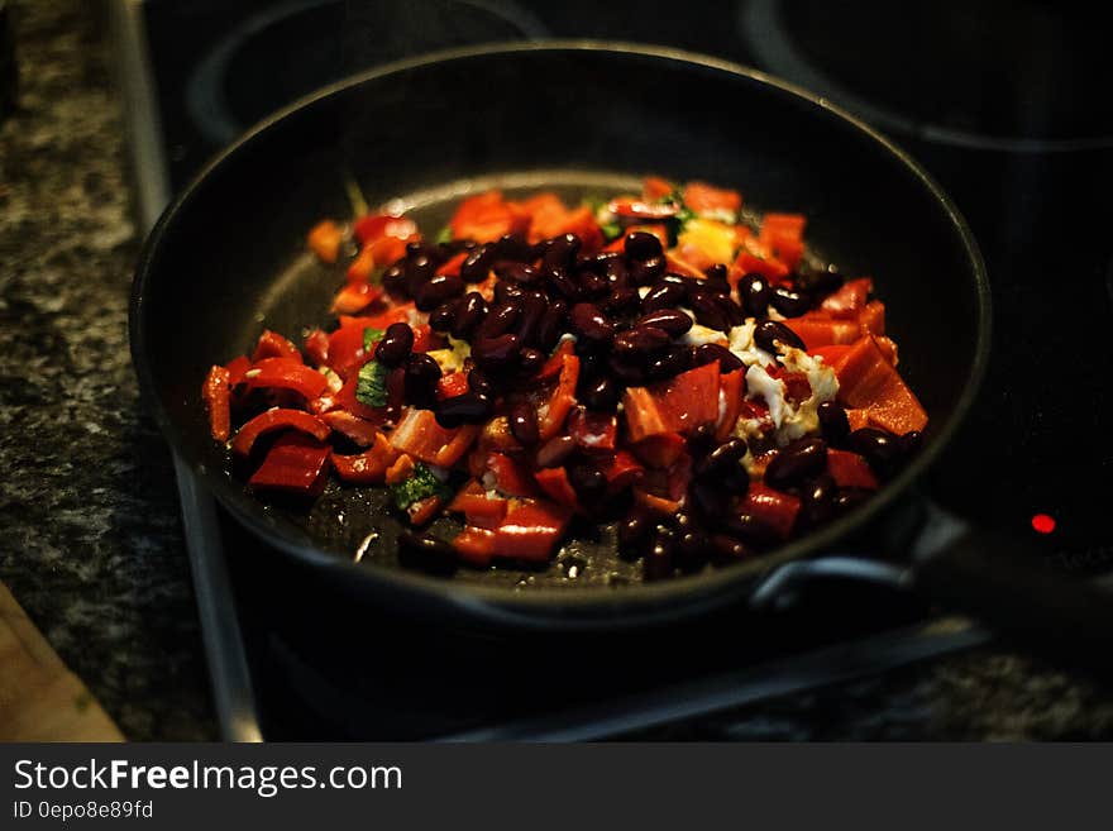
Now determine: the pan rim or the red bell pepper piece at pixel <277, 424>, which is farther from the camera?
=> red bell pepper piece
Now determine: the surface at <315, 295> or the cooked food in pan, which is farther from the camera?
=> surface at <315, 295>
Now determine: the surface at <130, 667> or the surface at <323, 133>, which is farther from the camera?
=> surface at <323, 133>
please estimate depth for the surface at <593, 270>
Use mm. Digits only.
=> 560
